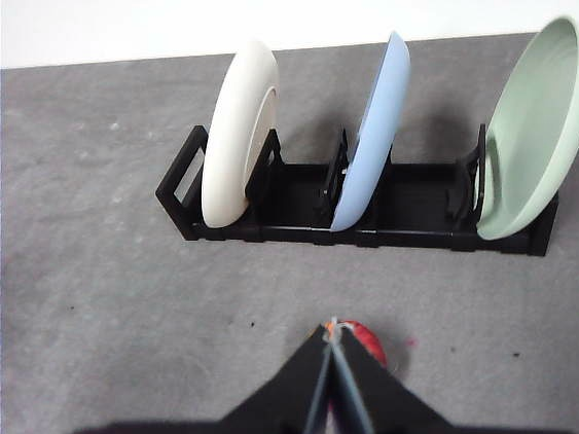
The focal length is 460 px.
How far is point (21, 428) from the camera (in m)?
0.436
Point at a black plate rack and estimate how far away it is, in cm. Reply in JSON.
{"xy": [297, 206], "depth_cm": 55.5}
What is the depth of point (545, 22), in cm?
69.1
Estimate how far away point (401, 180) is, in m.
0.554
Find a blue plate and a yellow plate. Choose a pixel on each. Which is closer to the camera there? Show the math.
Blue plate: pixel (370, 130), depth ~ 37.1 cm
Yellow plate: pixel (240, 132), depth ~ 41.0 cm
Compare the depths: 37.1 < 41.0
Closer to the camera: blue plate
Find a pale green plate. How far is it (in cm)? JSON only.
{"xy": [537, 130], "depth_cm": 43.3}
